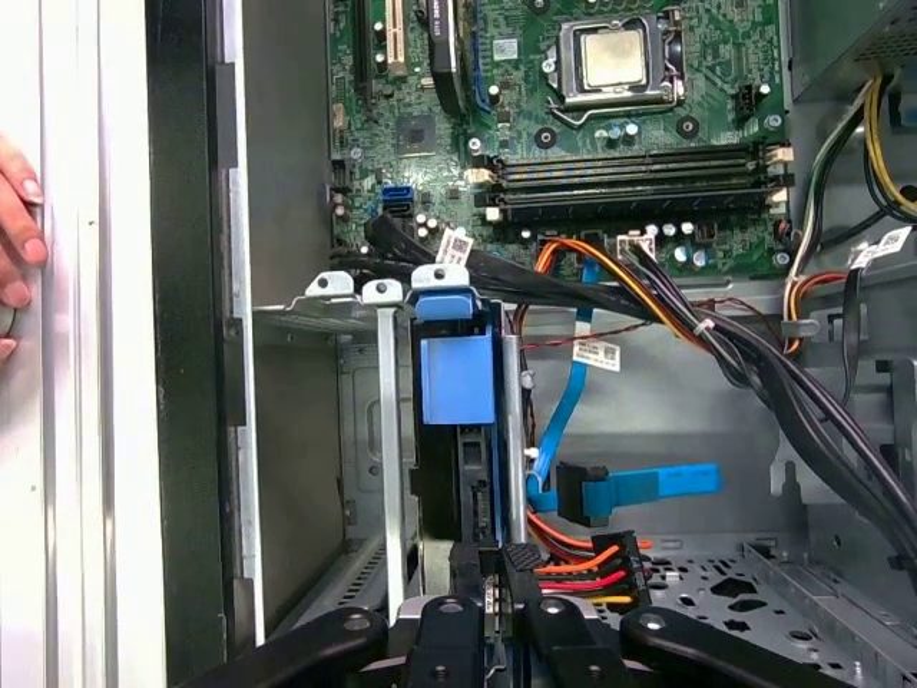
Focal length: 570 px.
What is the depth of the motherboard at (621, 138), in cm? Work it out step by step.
Physical size ≈ 24.6 cm
Opposite edges: (333, 138), (785, 138)
Size in the image = 785 - 333 = 452 px
Depth = focal length · physical size / size in the image = 570 · 24.6 / 452 = 31.0 cm
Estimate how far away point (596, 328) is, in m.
0.287
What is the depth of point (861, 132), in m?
0.292
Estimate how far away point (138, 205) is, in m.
0.360
